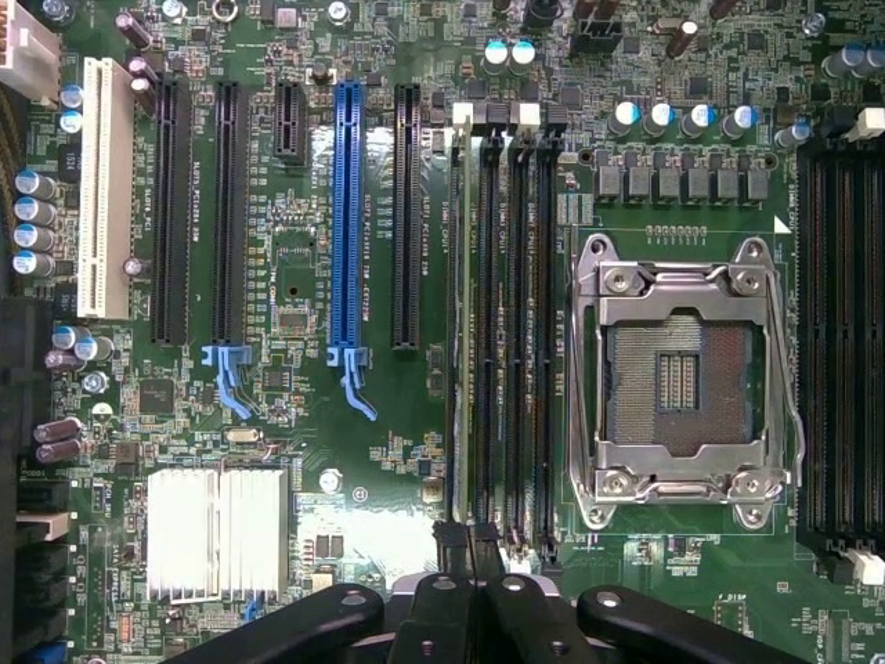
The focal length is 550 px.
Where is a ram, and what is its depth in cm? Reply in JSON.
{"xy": [457, 334], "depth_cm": 19.1}
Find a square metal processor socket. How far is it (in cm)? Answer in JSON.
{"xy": [685, 365], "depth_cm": 19.0}
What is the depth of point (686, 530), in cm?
19.1
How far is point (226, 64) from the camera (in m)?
0.193
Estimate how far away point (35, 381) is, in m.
0.179
